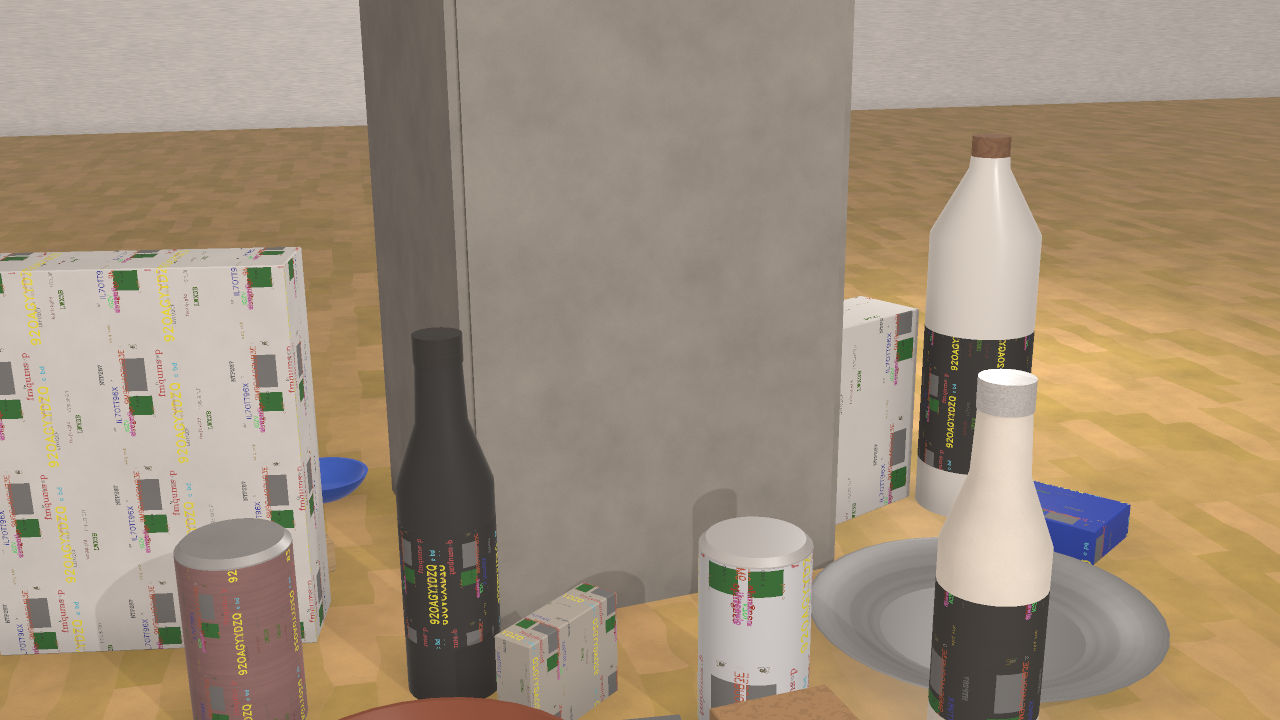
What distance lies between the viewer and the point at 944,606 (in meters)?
0.686

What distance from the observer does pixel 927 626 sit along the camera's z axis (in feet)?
2.872

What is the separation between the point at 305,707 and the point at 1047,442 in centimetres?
76.7

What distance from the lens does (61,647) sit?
857 mm

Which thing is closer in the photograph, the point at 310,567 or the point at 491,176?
the point at 491,176

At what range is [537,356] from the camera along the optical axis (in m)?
0.840

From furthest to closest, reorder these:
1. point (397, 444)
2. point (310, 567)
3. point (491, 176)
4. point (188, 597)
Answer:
point (397, 444), point (310, 567), point (491, 176), point (188, 597)

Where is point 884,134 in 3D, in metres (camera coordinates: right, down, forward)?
(0.725, -0.669, 3.786)

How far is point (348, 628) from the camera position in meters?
0.888

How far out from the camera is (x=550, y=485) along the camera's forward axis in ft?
2.848

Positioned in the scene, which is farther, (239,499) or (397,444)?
(397,444)

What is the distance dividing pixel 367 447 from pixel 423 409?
50.7 cm

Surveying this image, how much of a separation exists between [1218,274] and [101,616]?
167.3 centimetres

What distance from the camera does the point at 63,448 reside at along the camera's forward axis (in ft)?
2.684

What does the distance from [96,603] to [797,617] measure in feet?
1.537

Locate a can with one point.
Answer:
[241,621]

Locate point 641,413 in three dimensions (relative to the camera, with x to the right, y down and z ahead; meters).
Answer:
(0.001, 0.037, 0.880)

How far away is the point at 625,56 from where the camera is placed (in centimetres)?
81.0
